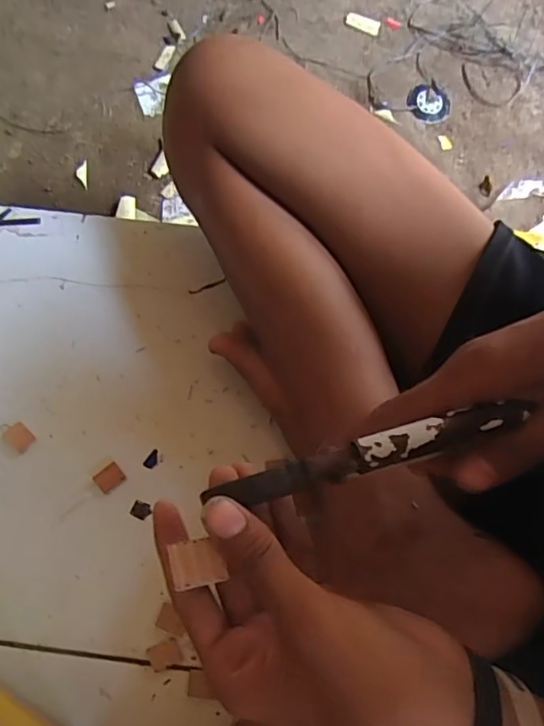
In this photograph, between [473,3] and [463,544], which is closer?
[463,544]

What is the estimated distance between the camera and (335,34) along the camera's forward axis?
79.0cm

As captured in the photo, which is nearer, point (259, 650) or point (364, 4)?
point (259, 650)

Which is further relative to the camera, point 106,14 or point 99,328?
point 106,14

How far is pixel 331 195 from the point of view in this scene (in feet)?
1.404

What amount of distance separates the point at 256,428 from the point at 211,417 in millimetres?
41

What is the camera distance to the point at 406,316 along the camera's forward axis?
419 mm

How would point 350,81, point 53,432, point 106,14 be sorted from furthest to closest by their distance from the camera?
point 106,14 → point 350,81 → point 53,432

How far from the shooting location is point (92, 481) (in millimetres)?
452

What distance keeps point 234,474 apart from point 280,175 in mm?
259

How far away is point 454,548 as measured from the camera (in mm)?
348

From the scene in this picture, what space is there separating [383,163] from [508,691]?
0.342 m

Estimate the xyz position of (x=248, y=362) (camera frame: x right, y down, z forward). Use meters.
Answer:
(-0.020, 0.002, 0.456)

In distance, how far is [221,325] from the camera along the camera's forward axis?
1.670 ft

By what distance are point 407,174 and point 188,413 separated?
0.830ft

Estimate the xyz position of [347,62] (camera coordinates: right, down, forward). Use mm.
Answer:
(91, -376, 763)

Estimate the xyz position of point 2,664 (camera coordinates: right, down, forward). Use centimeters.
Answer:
(-21.2, 23.8, 39.4)

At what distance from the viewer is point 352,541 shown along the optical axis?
0.357 meters

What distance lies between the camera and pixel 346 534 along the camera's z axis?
14.16 inches

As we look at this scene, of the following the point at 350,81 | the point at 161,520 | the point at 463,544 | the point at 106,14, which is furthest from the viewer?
the point at 106,14

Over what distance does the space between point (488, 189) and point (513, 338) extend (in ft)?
1.684

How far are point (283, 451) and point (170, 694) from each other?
215mm

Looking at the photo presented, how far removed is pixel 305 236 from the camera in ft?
1.405
